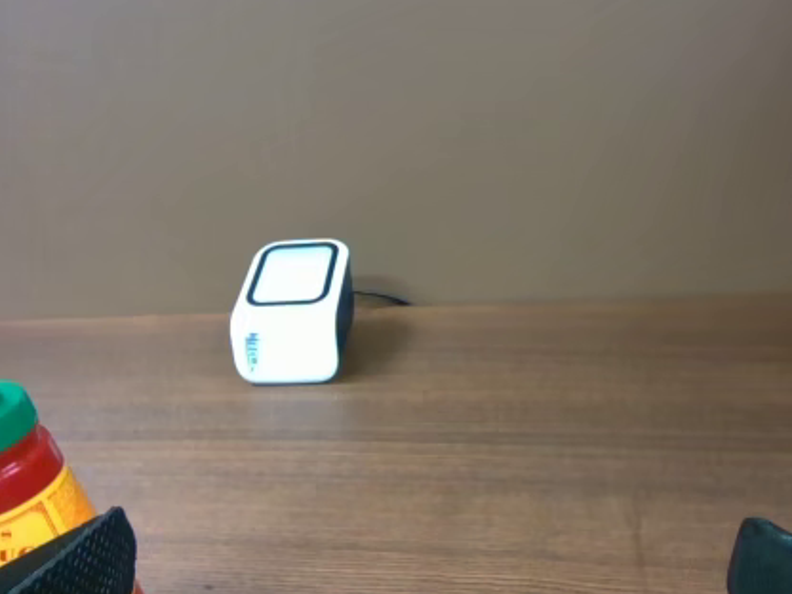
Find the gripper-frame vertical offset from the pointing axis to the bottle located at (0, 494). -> down: 7.1 cm
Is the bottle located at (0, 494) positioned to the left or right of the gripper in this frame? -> left
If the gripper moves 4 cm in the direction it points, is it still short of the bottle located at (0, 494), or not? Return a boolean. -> true
